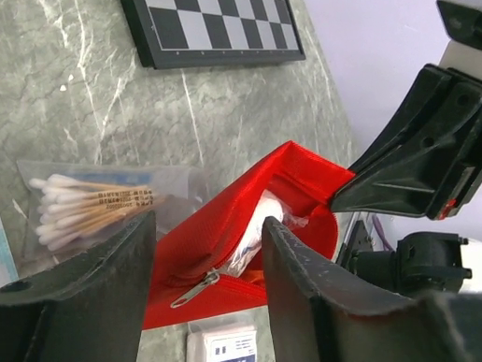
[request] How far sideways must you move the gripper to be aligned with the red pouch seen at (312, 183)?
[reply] 6.6 cm to the right
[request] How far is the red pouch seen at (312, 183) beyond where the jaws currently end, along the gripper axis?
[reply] approx. 7.6 cm
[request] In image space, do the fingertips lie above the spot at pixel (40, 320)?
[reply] yes
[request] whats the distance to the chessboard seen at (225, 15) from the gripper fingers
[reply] approx. 29.7 cm
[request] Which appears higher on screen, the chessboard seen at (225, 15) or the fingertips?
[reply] the chessboard seen at (225, 15)
